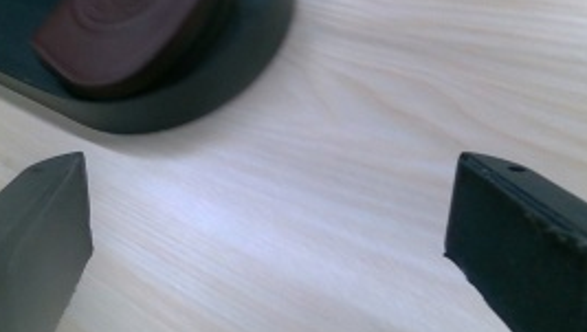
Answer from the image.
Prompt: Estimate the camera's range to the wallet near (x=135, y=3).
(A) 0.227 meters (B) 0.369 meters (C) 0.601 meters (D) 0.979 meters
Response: (A) 0.227 meters

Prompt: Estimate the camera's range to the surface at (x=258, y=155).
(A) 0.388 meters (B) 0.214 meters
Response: (B) 0.214 meters

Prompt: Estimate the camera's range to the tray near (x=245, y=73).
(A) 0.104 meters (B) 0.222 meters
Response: (B) 0.222 meters

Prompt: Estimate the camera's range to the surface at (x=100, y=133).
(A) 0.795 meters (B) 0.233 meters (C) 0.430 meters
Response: (B) 0.233 meters

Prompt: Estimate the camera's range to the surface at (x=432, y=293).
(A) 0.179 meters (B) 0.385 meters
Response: (A) 0.179 meters

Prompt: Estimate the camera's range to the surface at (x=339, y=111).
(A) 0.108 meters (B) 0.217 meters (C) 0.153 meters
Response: (B) 0.217 meters

